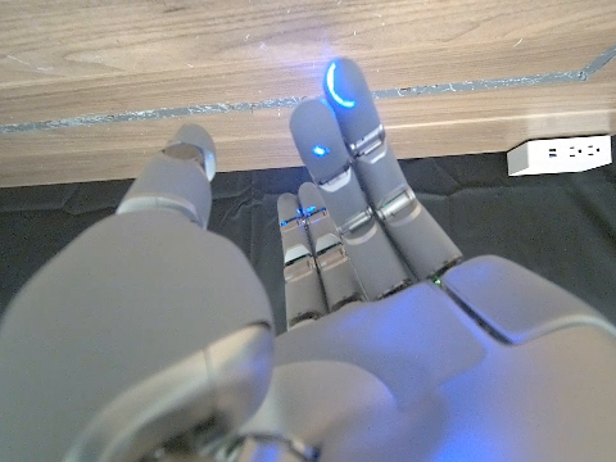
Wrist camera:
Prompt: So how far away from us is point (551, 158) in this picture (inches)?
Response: 17.5 in.

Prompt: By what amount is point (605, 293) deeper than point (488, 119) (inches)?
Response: 2.8 in.

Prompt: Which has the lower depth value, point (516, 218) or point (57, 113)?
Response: Point (57, 113).

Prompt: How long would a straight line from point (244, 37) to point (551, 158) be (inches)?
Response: 20.1 in.

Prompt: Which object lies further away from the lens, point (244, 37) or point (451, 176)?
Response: Point (451, 176).

